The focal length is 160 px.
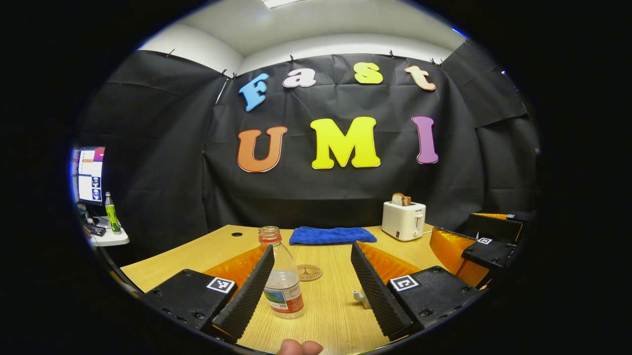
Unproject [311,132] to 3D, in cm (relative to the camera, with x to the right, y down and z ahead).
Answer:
(-2.0, -26.9, 73.9)

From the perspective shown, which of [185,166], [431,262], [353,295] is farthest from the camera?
[185,166]

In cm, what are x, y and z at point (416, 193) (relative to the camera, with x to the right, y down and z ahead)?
(52.2, 7.2, 69.4)

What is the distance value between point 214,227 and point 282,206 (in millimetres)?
476

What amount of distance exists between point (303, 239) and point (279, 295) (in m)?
0.40

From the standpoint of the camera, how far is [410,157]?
2.231 ft

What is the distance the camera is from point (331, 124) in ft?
2.37

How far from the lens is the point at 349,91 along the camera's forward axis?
73.5 centimetres

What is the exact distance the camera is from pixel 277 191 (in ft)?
2.35

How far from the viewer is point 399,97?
2.282ft

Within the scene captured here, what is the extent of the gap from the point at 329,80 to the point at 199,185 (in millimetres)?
1031

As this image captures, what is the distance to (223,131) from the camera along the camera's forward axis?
0.80 m

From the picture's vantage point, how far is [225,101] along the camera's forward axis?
2.716 feet

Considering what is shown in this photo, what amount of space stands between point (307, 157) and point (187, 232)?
808mm

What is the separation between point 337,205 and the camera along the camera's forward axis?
69.3 centimetres

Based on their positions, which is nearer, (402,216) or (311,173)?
(402,216)

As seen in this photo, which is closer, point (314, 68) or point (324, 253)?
point (324, 253)

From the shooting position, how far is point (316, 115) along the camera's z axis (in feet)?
2.44

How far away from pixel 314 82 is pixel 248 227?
0.98m

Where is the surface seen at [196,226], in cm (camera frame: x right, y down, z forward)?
(-67.0, 29.3, 66.7)

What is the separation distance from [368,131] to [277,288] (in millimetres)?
762

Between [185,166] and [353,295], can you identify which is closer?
[353,295]

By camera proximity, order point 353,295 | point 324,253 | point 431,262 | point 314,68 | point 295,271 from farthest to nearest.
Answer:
point 314,68 → point 324,253 → point 431,262 → point 353,295 → point 295,271
